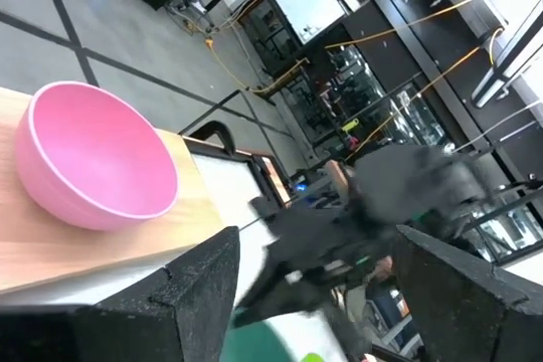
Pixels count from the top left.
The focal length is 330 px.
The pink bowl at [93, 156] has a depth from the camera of 33.8 centimeters.
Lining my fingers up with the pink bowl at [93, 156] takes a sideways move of 21.3 centimeters to the left.
